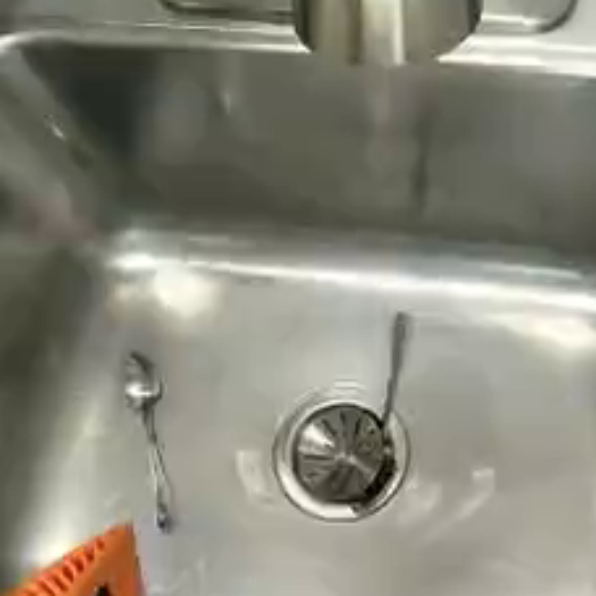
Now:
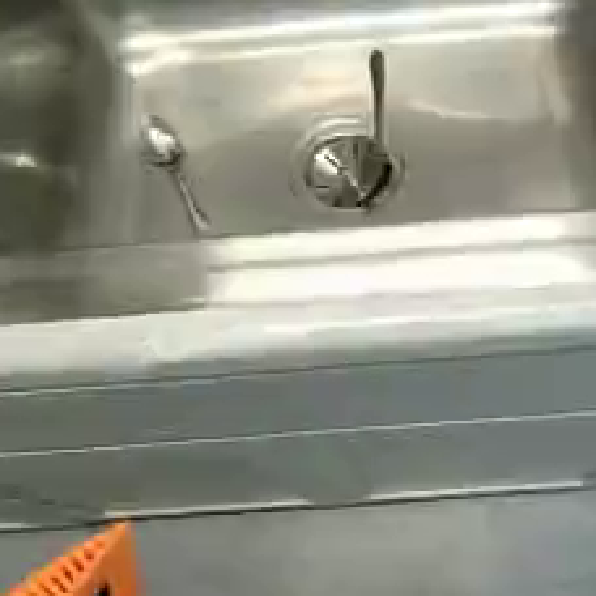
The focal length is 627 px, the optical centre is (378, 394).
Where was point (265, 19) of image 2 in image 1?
[280, 252]
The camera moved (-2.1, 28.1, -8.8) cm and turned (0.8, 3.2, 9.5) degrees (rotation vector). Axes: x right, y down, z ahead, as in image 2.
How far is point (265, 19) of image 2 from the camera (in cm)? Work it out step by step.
Same point in image 1: (280, 252)
Lens distortion: small
Corrected for the turn = (280, 252) rotated by (-0.8, -3.2, -9.5) degrees = (223, 281)
Shift in y = 281 - 19 = 262 px
Pixels from centre = 281 - 394 = -113 px
Depth = (focal length · move down - pixels from centre · move ahead) / shift = (627 · 28.1 - (-113) · (-8.8)) / 262 = (17618.7 - 994.4) / 262 = 16624.3 / 262 = 63.5 cm
